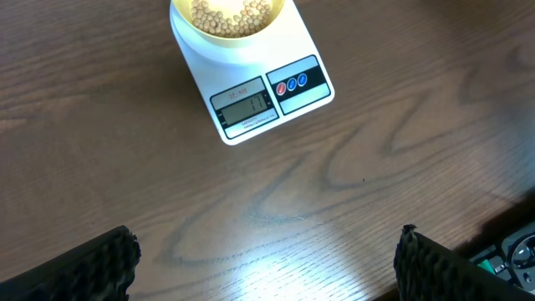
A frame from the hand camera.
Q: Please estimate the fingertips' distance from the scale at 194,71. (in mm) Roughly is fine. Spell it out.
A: two hundred sixty-seven millimetres
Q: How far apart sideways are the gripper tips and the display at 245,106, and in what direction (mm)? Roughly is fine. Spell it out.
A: left: twenty-nine millimetres
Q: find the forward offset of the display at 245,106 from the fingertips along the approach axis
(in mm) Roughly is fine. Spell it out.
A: two hundred forty-two millimetres
